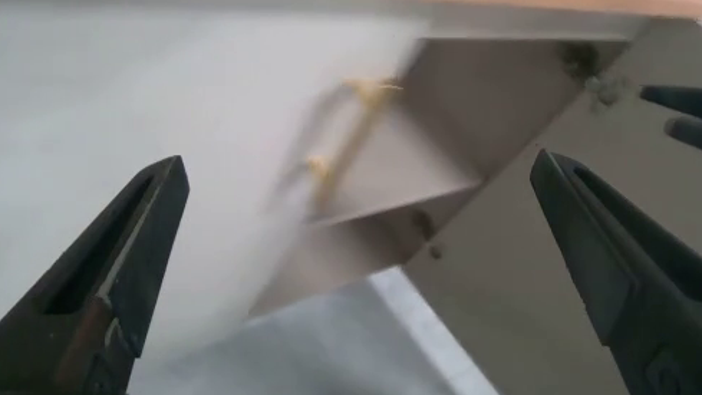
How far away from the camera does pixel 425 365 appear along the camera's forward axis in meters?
1.006

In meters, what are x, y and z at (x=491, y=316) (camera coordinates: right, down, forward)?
(0.248, 0.211, 0.852)

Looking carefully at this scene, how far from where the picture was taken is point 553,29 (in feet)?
1.414

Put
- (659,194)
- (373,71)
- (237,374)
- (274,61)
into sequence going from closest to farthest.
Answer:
(274,61) < (373,71) < (659,194) < (237,374)

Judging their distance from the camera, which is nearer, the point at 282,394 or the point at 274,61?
the point at 274,61

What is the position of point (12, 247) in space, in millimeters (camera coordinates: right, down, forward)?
(-203, 30, 270)

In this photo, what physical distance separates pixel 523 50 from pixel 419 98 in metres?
0.201

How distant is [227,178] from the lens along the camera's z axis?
330 mm

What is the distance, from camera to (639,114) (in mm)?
592

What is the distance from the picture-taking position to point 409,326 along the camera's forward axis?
1.043 meters

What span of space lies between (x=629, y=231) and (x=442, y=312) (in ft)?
2.848

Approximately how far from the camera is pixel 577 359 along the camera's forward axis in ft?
2.492

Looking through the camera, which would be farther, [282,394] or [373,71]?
[282,394]

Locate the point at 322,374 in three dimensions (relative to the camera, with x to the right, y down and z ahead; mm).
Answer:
(-57, 337, 902)

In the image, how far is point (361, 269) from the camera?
3.028 feet

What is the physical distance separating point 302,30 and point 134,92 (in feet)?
0.291

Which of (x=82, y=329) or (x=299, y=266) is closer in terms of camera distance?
(x=82, y=329)

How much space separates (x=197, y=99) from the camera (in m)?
0.241

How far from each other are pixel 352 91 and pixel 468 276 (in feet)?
2.033

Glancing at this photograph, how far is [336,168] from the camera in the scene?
15.36 inches

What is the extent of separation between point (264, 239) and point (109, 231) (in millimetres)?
378

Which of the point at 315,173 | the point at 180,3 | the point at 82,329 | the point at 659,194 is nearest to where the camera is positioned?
the point at 82,329

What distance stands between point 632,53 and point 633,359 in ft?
1.971
